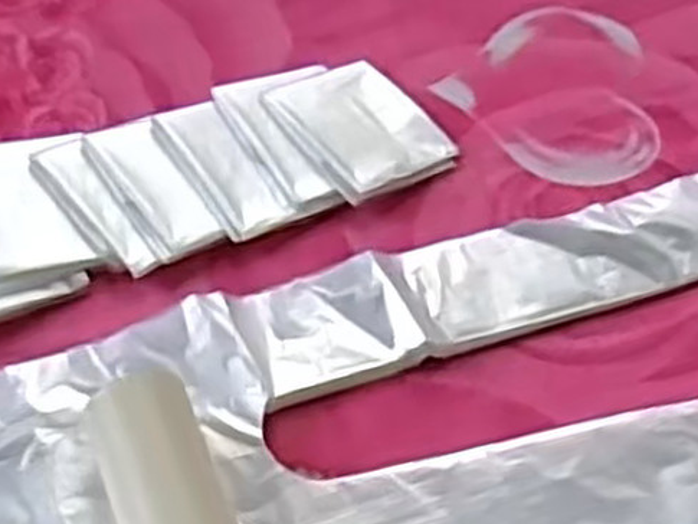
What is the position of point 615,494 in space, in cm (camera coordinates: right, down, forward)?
(10.2, 8.8, 42.6)

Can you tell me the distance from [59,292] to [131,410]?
0.094 metres

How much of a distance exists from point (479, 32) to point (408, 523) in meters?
0.291

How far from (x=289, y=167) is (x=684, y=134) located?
0.654 feet

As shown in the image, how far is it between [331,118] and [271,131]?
0.100 ft

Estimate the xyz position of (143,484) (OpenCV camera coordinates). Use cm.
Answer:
(-7.3, 7.9, 40.2)

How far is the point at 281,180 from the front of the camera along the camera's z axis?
0.514 m

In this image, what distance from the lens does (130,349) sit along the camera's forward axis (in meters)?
0.463

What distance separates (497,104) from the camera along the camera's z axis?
56.4 centimetres

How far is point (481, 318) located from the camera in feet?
1.565

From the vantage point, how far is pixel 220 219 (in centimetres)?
49.8

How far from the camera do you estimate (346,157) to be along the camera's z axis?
52.0 cm

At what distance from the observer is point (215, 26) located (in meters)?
0.597

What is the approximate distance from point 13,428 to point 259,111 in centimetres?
19.3

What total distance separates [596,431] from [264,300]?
0.147 m

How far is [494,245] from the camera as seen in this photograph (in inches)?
19.67

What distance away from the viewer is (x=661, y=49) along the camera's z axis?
1.937ft

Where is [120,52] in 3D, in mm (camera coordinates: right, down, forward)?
(-121, -111, 584)
